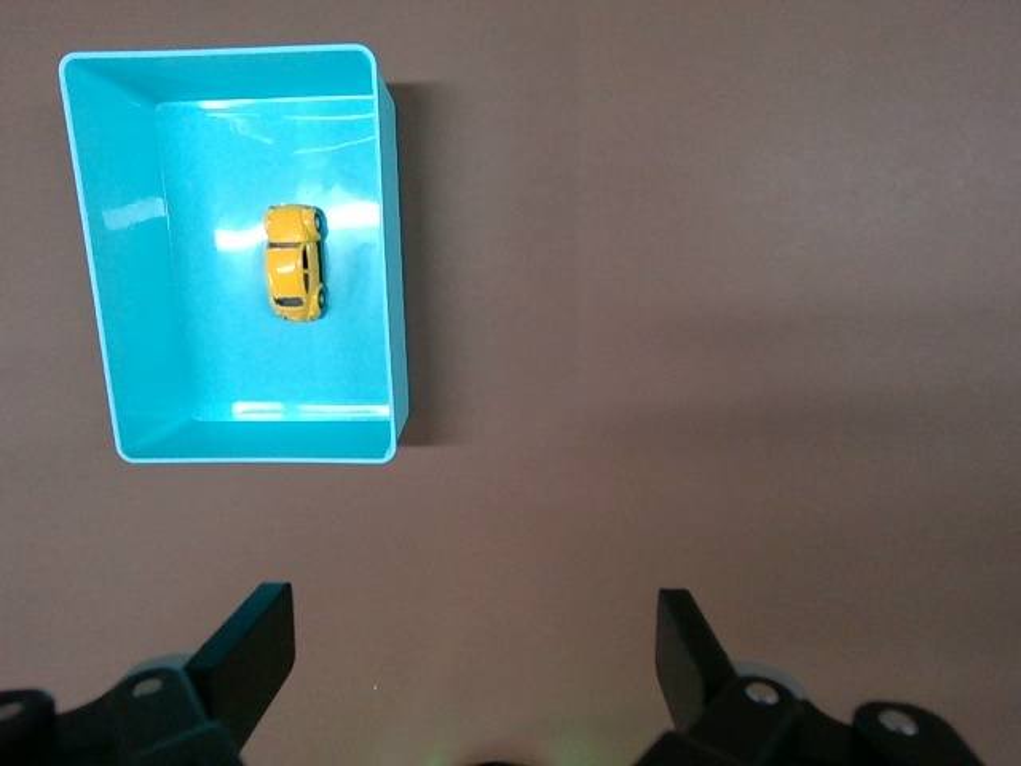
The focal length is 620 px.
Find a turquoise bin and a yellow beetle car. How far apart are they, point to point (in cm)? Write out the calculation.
Turquoise bin: at (189, 139), depth ≈ 56.4 cm
Yellow beetle car: at (292, 224), depth ≈ 55.1 cm
Difference in the image plane ≈ 13.0 cm
Depth difference = 56.4 - 55.1 = 1.3 cm
Straight-line distance = sqrt(difference in the image plane^2 + depth difference^2) = sqrt(13.0^2 + 1.3^2) = 13.1 cm
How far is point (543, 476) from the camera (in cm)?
61.7
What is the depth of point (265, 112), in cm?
55.7
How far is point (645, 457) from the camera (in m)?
0.609
